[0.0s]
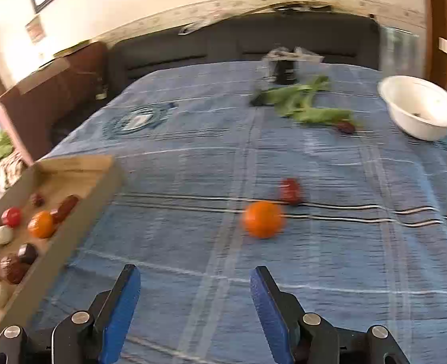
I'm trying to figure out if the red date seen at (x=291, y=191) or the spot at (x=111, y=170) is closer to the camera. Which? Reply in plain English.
From the camera's viewpoint, the closer of the red date seen at (x=291, y=191) and the spot at (x=111, y=170) is the red date seen at (x=291, y=191).
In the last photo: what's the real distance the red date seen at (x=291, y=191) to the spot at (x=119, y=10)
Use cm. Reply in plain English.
The spot at (x=119, y=10) lies at a distance from the red date seen at (x=291, y=191) of about 194.2 cm.
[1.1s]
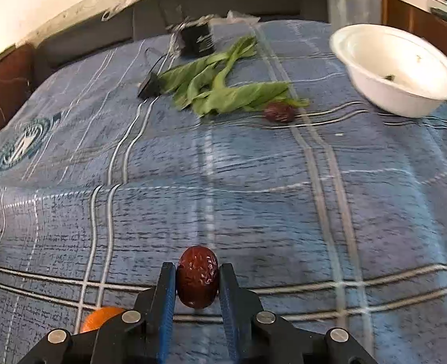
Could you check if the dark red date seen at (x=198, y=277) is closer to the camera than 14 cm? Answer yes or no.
Yes.
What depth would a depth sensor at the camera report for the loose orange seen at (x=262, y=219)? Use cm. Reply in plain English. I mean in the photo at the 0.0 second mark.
The loose orange seen at (x=262, y=219) has a depth from the camera of 20.2 cm.
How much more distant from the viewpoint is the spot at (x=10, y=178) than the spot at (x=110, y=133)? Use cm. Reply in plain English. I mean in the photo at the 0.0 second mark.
From the viewpoint, the spot at (x=10, y=178) is farther than the spot at (x=110, y=133) by approximately 103.6 cm.
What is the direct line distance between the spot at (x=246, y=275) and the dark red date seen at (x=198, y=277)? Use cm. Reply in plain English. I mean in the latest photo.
distance from the spot at (x=246, y=275) to the dark red date seen at (x=198, y=277) is roughly 3.1 cm
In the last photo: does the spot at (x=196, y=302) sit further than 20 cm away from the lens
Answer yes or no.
No.
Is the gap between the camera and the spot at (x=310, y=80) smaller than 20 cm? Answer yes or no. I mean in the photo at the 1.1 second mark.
No.
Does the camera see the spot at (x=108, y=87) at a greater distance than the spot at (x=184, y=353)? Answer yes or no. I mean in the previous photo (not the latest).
Yes.
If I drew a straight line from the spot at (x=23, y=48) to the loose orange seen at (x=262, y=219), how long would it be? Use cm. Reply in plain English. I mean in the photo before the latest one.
distance from the spot at (x=23, y=48) to the loose orange seen at (x=262, y=219) is roughly 315.5 cm
